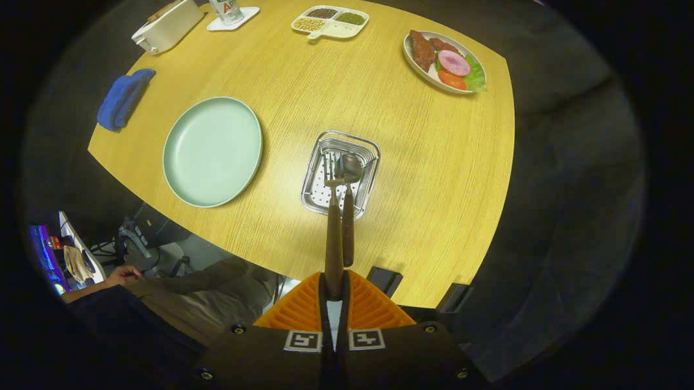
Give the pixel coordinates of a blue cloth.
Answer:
(123,98)

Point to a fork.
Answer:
(332, 228)

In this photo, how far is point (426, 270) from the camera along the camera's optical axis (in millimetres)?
318

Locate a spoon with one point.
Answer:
(350, 209)

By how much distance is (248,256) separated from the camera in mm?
307

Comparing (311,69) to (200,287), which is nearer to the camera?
(311,69)

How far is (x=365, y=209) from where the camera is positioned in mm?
312

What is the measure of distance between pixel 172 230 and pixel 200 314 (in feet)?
2.224

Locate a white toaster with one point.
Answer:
(168, 26)

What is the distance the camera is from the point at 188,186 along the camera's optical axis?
0.295 m

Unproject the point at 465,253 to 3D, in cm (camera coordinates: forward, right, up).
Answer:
(32.2, 21.2, -11.8)

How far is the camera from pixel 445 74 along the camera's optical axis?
1.056ft

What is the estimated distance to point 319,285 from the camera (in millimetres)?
120

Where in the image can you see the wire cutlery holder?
(369, 148)

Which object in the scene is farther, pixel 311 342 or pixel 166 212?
pixel 166 212

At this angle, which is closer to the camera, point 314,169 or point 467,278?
point 314,169

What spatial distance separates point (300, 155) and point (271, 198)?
3.49 inches

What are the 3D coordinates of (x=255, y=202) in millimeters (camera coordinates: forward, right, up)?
(309, -142, -14)

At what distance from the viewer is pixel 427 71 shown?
320mm

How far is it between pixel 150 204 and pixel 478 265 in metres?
0.653

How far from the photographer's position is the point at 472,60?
1.034 feet

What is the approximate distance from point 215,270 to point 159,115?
2.202ft

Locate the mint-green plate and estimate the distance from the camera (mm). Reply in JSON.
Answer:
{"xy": [211, 150], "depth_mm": 301}
